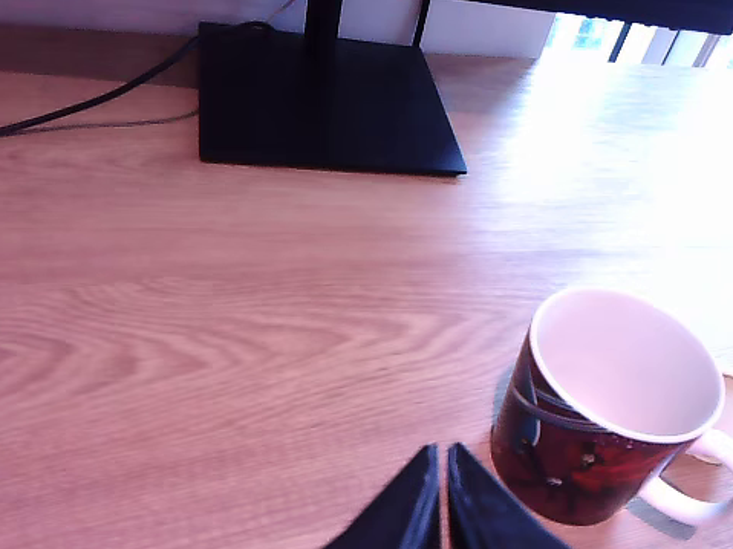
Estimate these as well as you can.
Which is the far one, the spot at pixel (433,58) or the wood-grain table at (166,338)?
Looks like the spot at pixel (433,58).
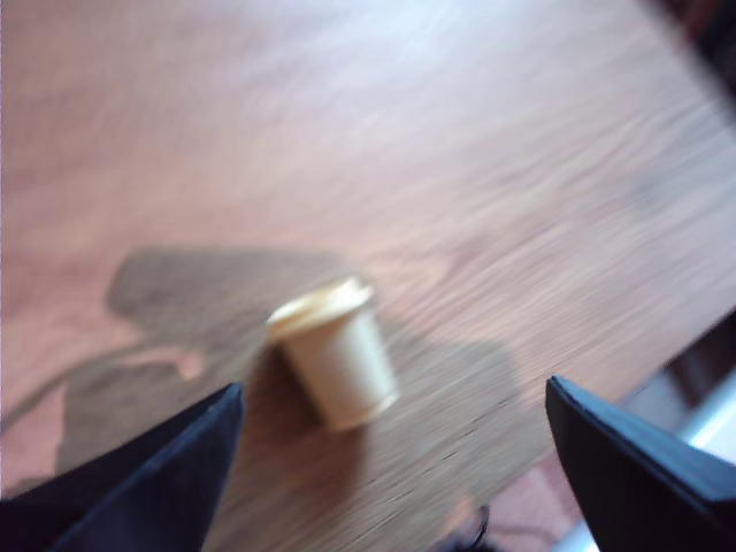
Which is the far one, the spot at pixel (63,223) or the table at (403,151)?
Looks like the table at (403,151).
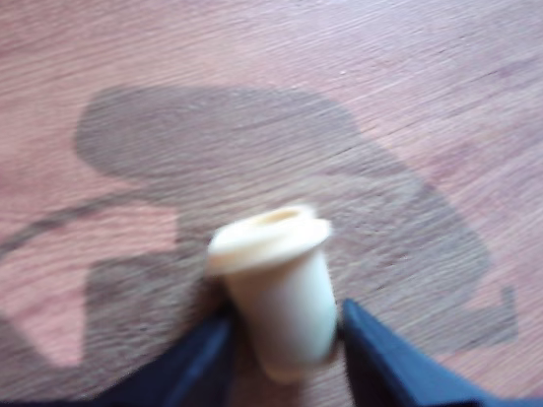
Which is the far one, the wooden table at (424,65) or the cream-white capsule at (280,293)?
Looks like the wooden table.
